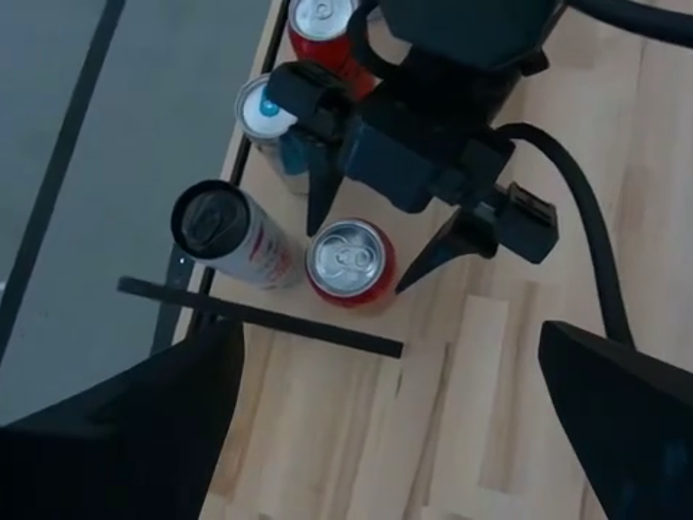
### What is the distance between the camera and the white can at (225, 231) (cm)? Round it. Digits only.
30

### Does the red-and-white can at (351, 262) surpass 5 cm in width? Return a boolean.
True

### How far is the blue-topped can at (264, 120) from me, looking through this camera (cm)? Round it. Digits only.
34

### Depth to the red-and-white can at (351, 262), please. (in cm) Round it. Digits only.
32

